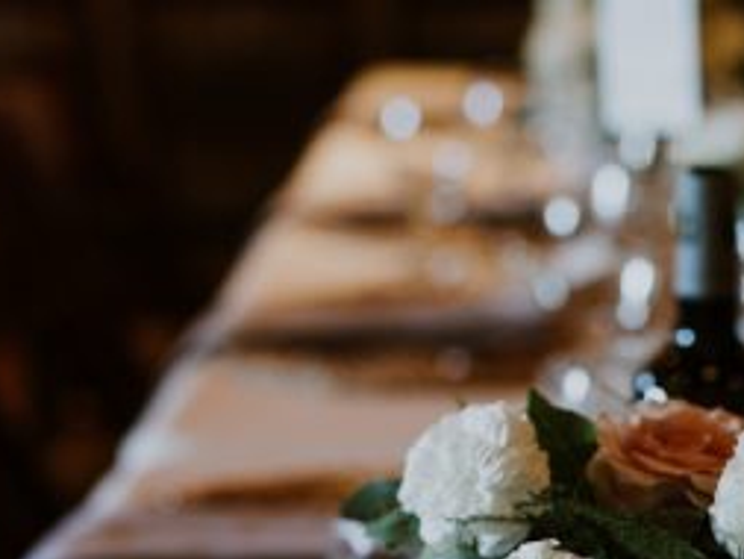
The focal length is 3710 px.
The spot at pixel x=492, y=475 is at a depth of 6.2 feet.
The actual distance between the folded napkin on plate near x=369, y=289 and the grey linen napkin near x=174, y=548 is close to 3.1 feet.
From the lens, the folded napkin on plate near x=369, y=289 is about 11.5 feet away.
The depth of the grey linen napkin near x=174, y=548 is 8.5 feet.
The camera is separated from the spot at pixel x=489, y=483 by 6.2 feet.
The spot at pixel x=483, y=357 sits 10.7 feet from the camera.
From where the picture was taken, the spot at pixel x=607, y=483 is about 6.3 feet away.
